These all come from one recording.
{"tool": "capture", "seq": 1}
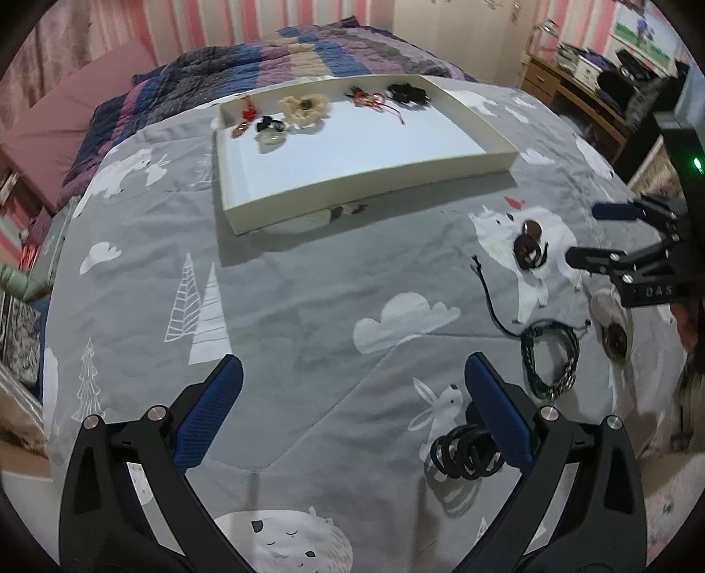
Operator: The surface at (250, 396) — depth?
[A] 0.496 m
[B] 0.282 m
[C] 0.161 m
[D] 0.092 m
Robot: C
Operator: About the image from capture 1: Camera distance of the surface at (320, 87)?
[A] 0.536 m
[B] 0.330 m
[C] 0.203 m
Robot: B
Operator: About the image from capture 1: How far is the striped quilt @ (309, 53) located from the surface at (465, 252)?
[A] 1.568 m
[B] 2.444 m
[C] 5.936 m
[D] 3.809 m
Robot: A
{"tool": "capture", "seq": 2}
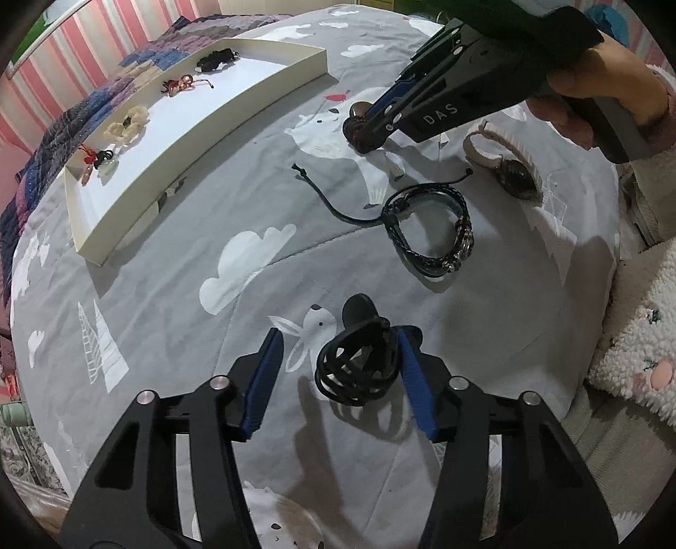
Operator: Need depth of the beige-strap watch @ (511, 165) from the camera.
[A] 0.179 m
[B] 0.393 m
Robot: A
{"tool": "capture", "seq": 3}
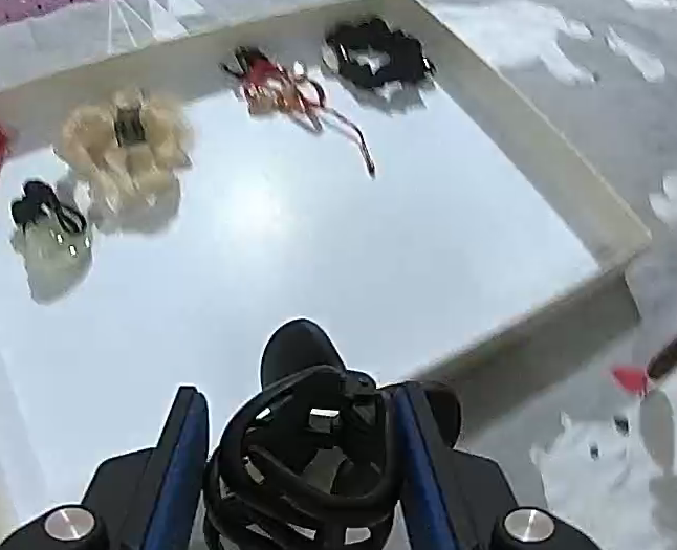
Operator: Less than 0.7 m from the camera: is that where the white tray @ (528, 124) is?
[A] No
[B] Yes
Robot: B
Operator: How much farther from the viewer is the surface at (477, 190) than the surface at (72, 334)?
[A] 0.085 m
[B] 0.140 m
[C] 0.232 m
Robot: A
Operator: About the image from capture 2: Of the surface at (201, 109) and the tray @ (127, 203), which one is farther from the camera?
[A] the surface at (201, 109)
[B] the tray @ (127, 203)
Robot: A
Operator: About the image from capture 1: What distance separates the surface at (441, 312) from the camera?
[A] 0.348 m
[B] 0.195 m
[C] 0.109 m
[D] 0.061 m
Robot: B
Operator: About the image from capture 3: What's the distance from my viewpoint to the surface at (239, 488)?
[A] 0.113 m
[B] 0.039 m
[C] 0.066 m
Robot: A
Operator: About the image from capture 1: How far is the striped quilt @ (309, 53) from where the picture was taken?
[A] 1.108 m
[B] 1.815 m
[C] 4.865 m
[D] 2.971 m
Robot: A
